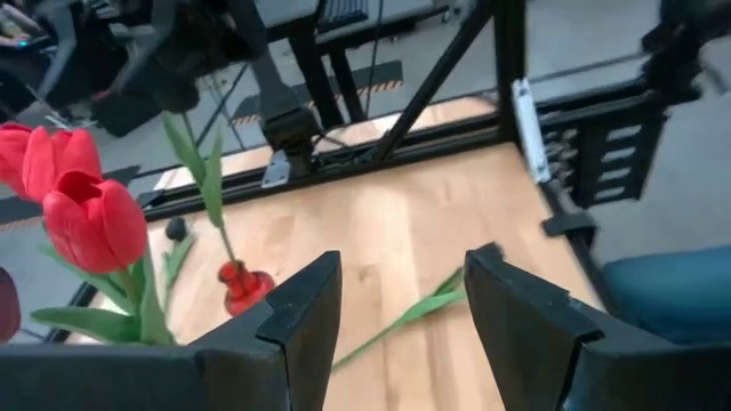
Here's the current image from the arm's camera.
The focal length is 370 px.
TCP approach distance the red vase at (249, 284) ... 25 centimetres
wrist frame vert delta from the tool axis to the red vase at (249, 284) ... 16 centimetres down
tool-frame move to the red tulip at (62, 153) ... 18 centimetres to the left; 2 centimetres up; 10 centimetres forward
lateral move to align with the red vase at (249, 284) ... 14 centimetres to the left
